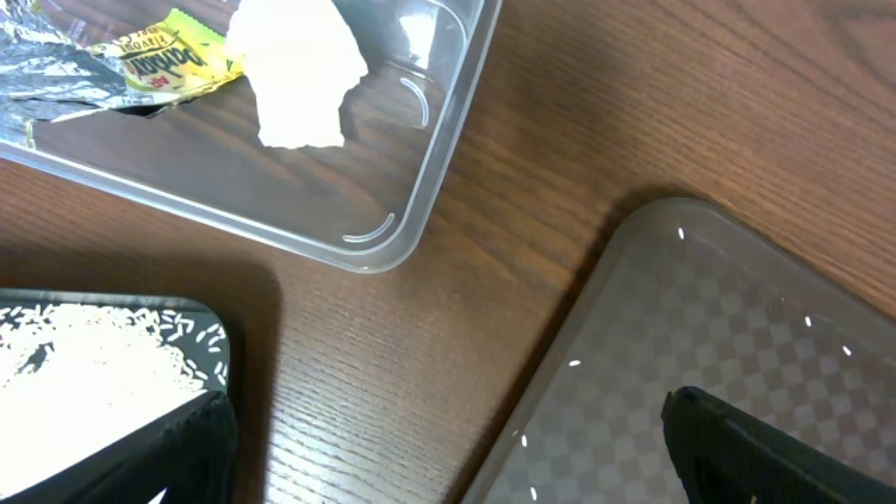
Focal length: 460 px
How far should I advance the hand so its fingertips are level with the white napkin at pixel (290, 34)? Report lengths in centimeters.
17.4cm.
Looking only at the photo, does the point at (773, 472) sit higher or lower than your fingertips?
Lower.
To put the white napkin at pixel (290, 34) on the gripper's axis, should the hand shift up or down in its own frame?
Up.
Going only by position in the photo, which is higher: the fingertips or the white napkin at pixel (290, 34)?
The white napkin at pixel (290, 34).
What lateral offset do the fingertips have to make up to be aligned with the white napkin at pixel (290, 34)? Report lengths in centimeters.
Left by 7.8cm.
